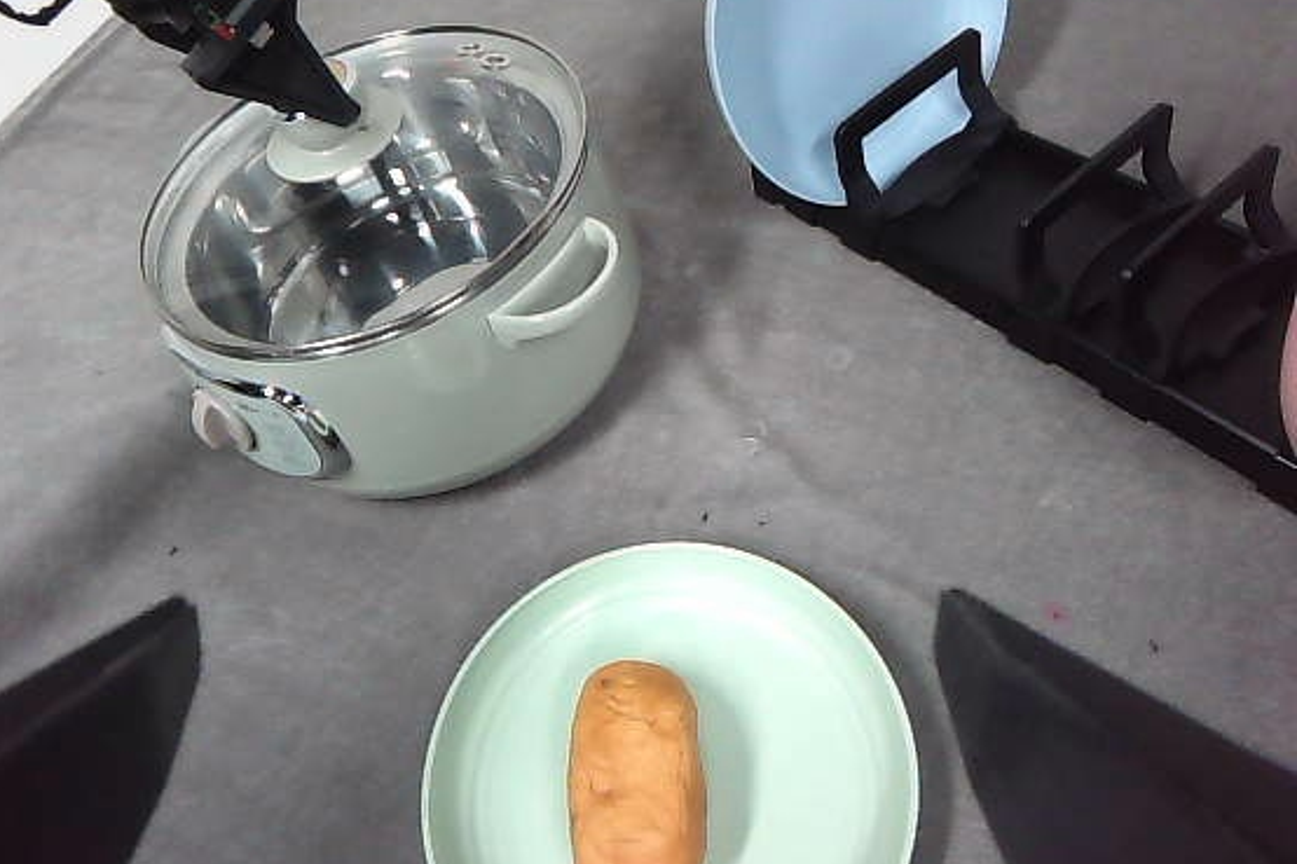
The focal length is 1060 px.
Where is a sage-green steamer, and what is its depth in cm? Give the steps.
Location: (434, 403)
Endpoints: (167, 345), (609, 198)
Size in the image = √((609 − 167)² + (345 − 198)²) = 466 px
True size ≈ 22.6 cm
Depth = focal length × true size / size in the image = 1060 × 22.6 / 466 = 51.4 cm
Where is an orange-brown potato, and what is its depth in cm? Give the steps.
Location: (640, 780)
Endpoints: (567, 783), (703, 783)
Size in the image = 703 − 567 = 136 px
True size ≈ 5.1 cm
Depth = focal length × true size / size in the image = 1060 × 5.1 / 136 = 39.8 cm
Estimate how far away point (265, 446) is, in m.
0.52
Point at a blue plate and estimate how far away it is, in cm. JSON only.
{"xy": [853, 5], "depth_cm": 58.3}
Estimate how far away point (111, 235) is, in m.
0.81
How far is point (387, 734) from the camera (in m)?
0.49
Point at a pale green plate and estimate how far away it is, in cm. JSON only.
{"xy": [806, 705], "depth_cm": 43.9}
